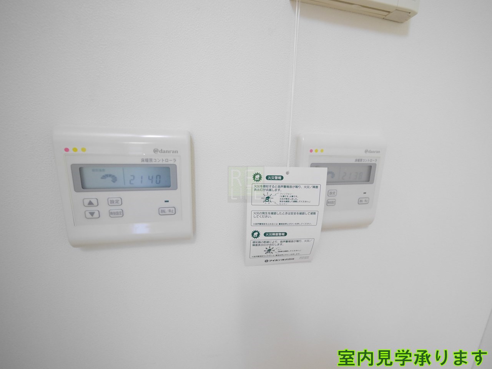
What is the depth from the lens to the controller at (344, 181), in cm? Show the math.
Edges: (339, 134), (339, 228)
Actual size across the line of sight ≈ 12.4 cm
Size in pixels = 228 - 134 = 94 px
Focal length ≈ 200 px
Depth = focal length × actual size / size in pixels = 200 × 12.4 / 94 = 26.4 cm
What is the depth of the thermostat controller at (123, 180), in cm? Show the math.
Edges: (60, 187), (193, 187)
Actual size across the line of sight ≈ 14.2 cm
Size in pixels = 193 - 60 = 133 px
Depth = focal length × actual size / size in pixels = 200 × 14.2 / 133 = 21.4 cm
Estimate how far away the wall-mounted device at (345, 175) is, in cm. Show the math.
Edges: (340, 134), (340, 228)
Actual size across the line of sight ≈ 12.3 cm
Size in pixels = 228 - 134 = 94 px
Depth = focal length × actual size / size in pixels = 200 × 12.3 / 94 = 26.2 cm
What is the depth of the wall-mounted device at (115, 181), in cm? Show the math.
Edges: (59, 187), (193, 187)
Actual size across the line of sight ≈ 14.2 cm
Size in pixels = 193 - 59 = 134 px
Depth = focal length × actual size / size in pixels = 200 × 14.2 / 134 = 21.2 cm
